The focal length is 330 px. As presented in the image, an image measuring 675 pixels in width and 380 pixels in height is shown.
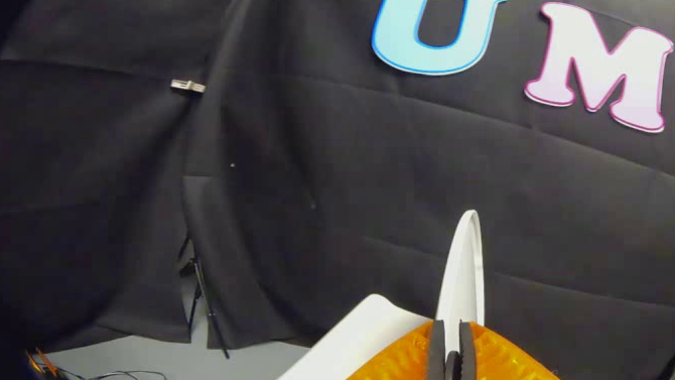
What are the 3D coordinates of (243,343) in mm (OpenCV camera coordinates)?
(-421, 654, 1135)

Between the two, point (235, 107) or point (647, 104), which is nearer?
point (647, 104)

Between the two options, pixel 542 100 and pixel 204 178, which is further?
pixel 204 178

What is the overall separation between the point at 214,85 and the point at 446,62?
2.324 feet

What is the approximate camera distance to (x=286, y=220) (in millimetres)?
929

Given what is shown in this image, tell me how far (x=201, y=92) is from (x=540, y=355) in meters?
1.345

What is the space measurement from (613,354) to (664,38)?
1066 mm

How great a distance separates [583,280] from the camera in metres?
0.610

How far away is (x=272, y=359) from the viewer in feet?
3.591

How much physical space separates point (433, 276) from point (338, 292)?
287 millimetres

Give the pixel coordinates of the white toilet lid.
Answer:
(466, 260)

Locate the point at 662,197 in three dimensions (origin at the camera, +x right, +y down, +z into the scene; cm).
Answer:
(75.1, 1.9, 49.9)

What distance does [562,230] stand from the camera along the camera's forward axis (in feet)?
2.044

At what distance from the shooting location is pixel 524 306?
684mm

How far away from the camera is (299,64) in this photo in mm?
852

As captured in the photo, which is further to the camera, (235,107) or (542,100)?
(235,107)

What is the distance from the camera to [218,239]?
40.10 inches

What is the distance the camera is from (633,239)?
0.544 meters

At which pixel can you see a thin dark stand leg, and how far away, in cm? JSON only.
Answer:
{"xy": [209, 304], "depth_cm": 107.2}

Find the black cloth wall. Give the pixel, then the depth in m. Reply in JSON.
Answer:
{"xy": [366, 179], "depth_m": 0.808}
